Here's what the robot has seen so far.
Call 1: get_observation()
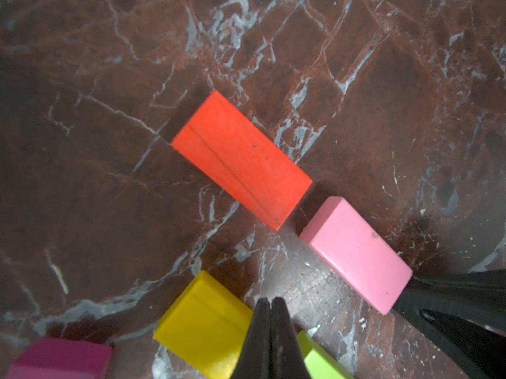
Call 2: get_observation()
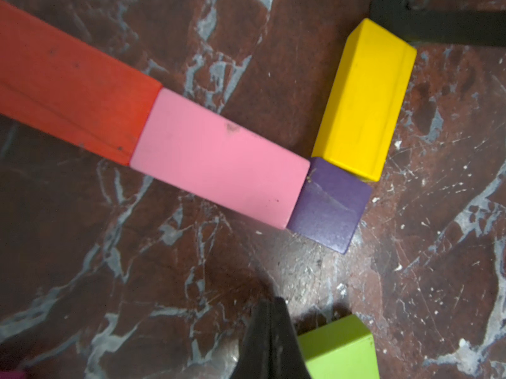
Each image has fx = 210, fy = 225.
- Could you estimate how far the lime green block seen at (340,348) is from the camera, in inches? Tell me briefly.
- Depth: 3.5 in.
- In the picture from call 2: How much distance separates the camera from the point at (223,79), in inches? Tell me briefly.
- Around 3.7 in.
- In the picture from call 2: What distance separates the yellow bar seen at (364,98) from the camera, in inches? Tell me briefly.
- 3.4 in or so.
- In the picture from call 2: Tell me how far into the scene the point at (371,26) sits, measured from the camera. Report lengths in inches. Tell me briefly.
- 3.4 in from the camera.
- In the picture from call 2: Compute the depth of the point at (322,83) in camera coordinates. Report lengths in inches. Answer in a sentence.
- Its depth is about 3.9 in.
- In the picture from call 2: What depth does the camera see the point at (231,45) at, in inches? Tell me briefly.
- Around 3.6 in.
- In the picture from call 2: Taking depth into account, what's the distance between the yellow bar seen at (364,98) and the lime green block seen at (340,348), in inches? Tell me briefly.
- Estimated: 4.0 in.
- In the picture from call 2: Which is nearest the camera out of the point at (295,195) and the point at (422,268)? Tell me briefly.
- Looks like the point at (295,195).
